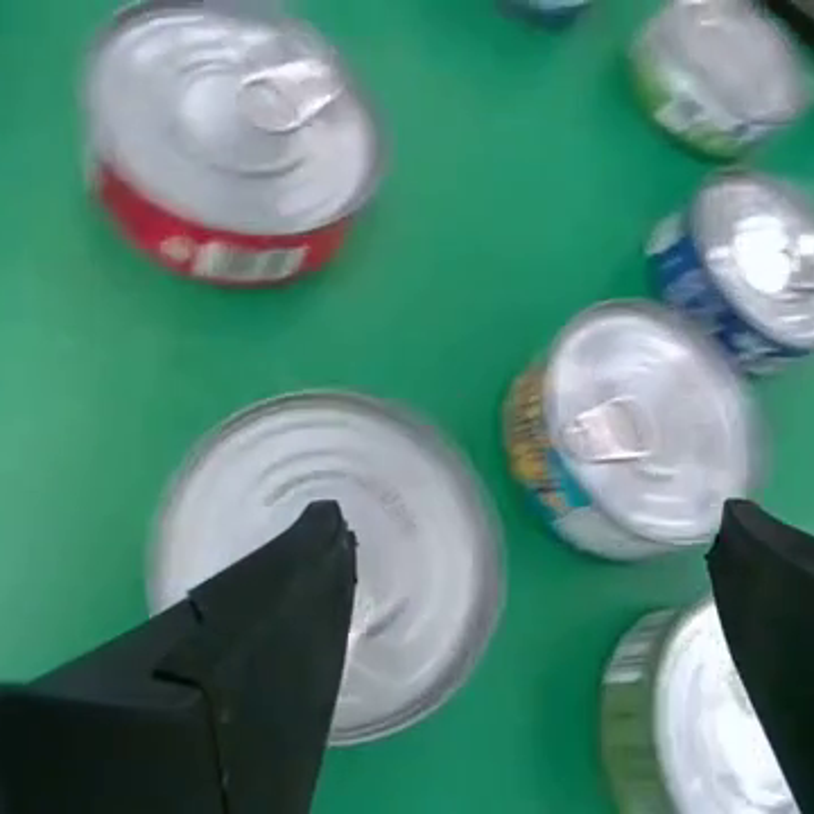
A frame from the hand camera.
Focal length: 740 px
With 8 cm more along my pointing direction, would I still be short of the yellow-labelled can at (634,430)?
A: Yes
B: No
A: Yes
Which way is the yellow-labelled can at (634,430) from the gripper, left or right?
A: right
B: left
A: right
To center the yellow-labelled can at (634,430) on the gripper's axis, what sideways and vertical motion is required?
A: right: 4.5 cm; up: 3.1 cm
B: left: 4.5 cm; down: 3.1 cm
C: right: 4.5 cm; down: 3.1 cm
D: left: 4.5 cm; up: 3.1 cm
C: right: 4.5 cm; down: 3.1 cm
